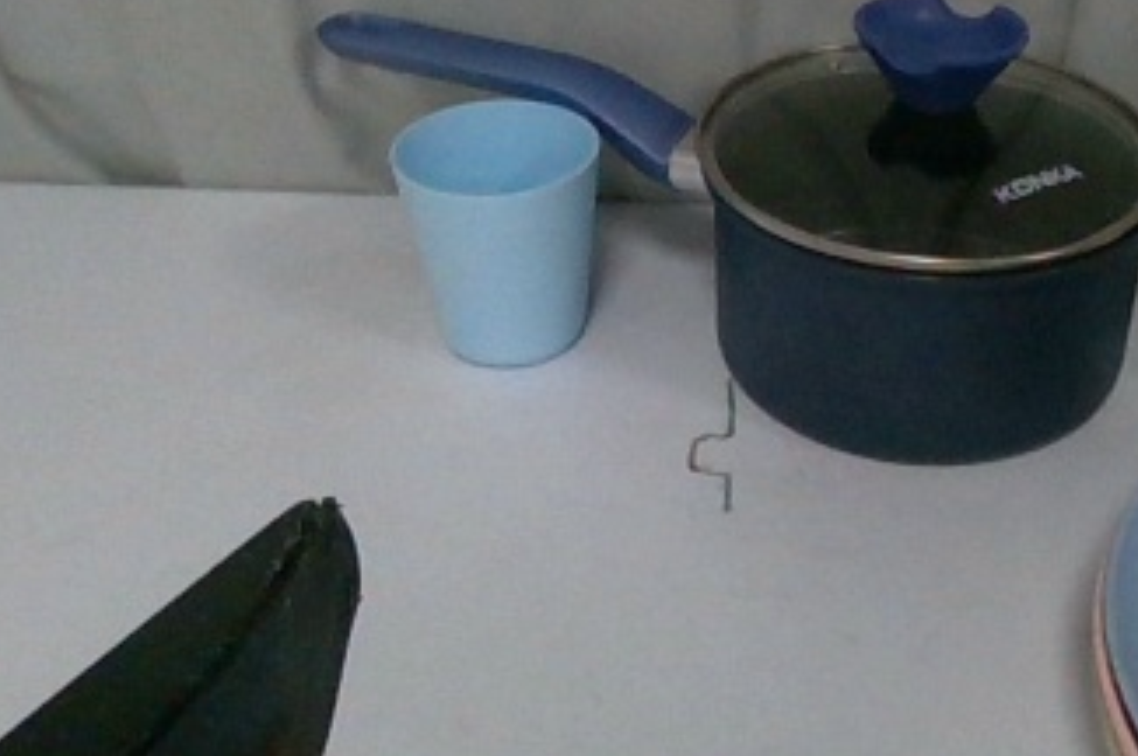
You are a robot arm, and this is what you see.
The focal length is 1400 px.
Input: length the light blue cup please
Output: That's around 10.3 cm.
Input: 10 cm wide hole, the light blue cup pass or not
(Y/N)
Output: Y.
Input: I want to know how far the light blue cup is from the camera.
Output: The light blue cup sits about 52.9 cm away.
